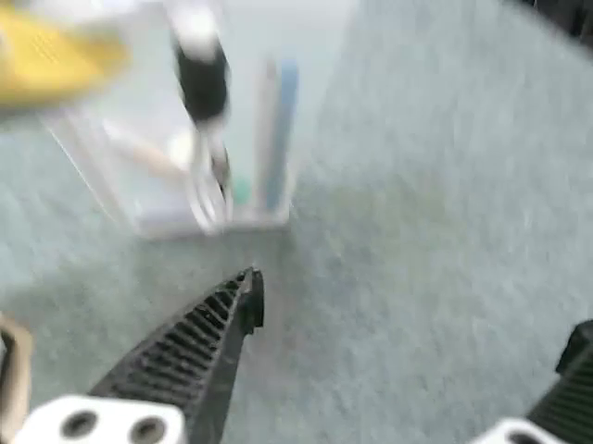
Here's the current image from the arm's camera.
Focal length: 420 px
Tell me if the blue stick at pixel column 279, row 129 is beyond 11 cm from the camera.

Yes.

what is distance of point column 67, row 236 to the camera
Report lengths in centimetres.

30.7

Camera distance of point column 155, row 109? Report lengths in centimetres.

18.6

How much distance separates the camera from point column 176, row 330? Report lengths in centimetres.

9.9

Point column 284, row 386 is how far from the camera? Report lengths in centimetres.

29.5

